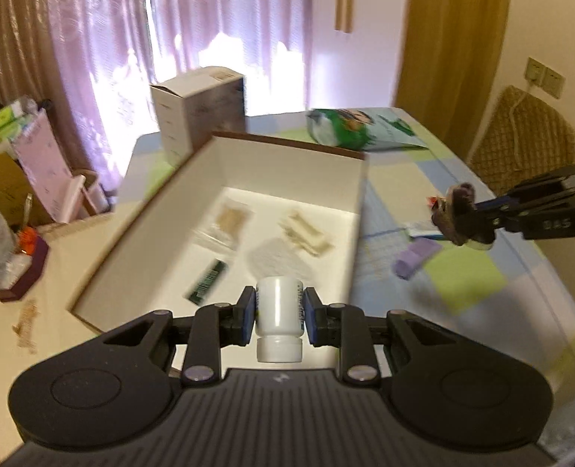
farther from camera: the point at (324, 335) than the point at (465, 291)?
nope
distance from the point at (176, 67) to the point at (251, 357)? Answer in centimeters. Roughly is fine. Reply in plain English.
Roughly 147 cm.
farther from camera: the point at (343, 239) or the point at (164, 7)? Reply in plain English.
The point at (164, 7) is further away.
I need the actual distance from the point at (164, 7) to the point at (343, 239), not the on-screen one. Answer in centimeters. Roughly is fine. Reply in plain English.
approx 142 cm
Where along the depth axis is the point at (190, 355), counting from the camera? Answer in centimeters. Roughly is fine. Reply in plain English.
I'd say 7 cm.
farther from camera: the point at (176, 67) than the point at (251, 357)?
yep
